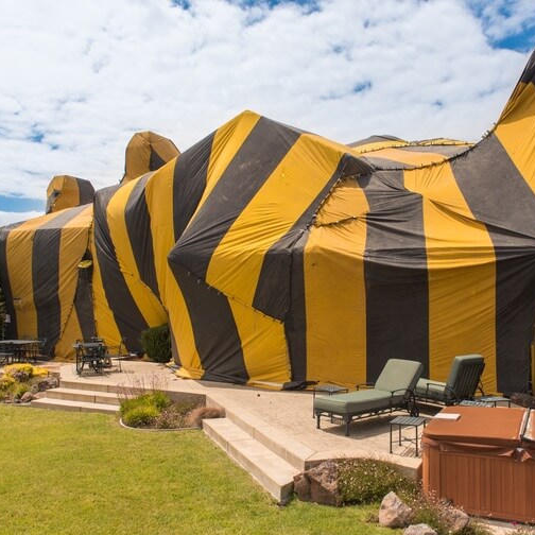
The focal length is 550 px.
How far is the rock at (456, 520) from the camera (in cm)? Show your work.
Opposite edges: (439, 519), (470, 519)
Actual size ≈ 24.9 cm
Size in pixels = 470 - 439 = 31 px
Distance from the camera = focal length × actual size / size in pixels = 550 × 24.9 / 31 = 441.8 cm
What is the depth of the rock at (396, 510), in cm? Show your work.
Opposite edges: (393, 491), (393, 528)
Actual size ≈ 30.9 cm
Size in pixels = 528 - 491 = 37 px
Distance from the camera = focal length × actual size / size in pixels = 550 × 30.9 / 37 = 459.3 cm
